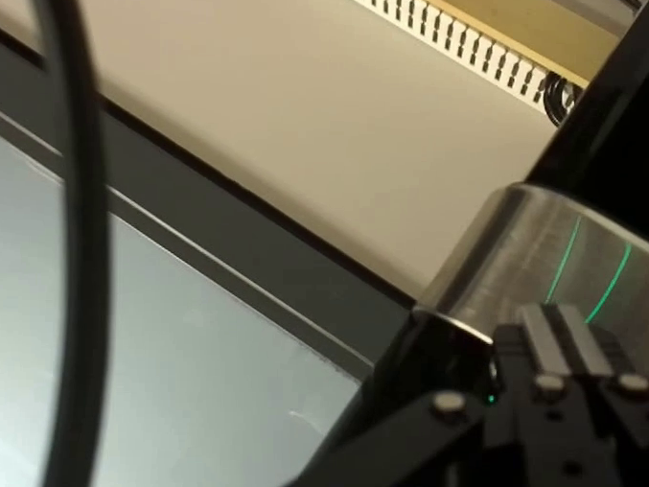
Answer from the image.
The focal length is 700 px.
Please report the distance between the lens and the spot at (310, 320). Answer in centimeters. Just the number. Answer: 56.1
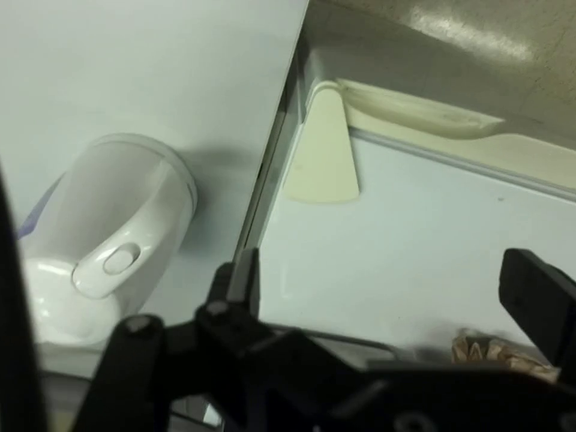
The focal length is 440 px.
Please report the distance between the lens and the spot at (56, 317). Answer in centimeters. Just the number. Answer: 44.8
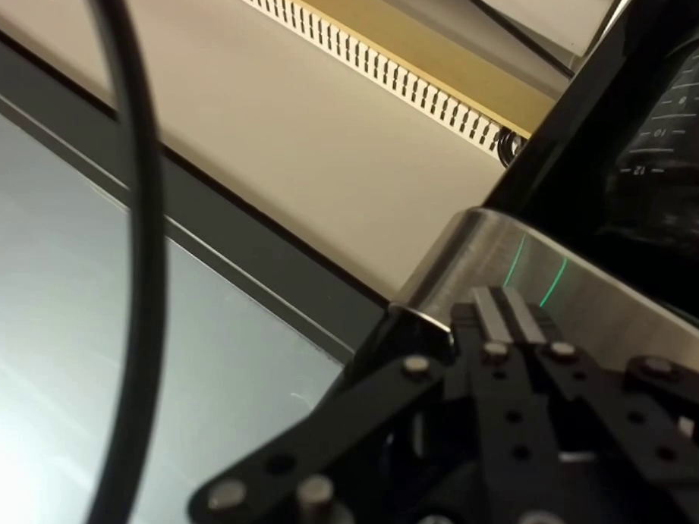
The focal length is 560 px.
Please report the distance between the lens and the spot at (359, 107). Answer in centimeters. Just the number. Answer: 64.9
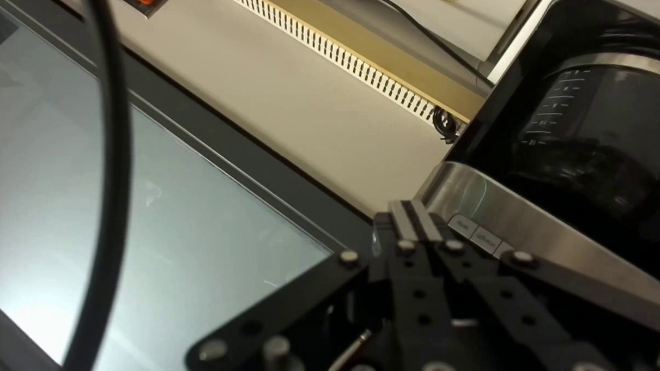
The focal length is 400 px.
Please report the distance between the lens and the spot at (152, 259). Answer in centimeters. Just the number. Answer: 73.9
